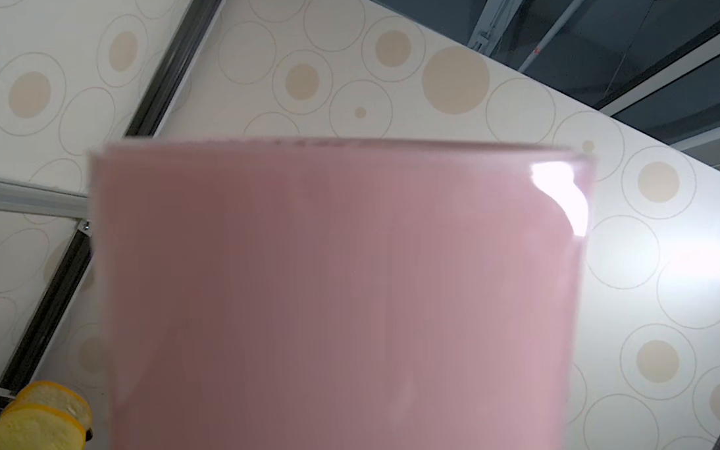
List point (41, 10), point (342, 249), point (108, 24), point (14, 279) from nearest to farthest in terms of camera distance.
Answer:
1. point (342, 249)
2. point (41, 10)
3. point (108, 24)
4. point (14, 279)

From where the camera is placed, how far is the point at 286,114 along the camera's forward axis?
2.444ft

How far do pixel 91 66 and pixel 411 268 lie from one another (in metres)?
0.701

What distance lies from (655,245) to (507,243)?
0.784 metres

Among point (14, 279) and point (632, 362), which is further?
point (632, 362)

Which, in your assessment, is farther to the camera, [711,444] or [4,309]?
[711,444]

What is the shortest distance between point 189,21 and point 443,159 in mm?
814

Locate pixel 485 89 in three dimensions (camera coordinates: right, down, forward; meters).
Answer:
(0.198, -0.203, 0.733)

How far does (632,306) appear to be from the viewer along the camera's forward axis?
2.312 ft

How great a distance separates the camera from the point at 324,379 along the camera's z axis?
0.157 ft

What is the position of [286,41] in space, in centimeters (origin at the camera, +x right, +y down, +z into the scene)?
(-12.9, -29.5, 75.3)

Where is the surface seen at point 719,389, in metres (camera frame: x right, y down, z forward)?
(0.523, 0.227, 0.693)

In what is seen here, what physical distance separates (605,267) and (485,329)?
750mm

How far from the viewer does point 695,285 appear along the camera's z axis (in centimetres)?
70.3

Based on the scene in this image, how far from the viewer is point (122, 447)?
2.29 inches

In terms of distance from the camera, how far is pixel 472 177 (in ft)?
0.162

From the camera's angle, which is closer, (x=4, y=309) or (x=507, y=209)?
(x=507, y=209)

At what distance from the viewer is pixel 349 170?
46mm

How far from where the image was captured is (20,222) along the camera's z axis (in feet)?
1.957

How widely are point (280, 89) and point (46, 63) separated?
13.41 inches

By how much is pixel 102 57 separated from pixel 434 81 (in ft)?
1.658

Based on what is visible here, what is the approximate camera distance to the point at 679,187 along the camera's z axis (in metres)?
0.713

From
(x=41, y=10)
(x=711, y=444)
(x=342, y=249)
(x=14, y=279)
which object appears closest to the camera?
(x=342, y=249)
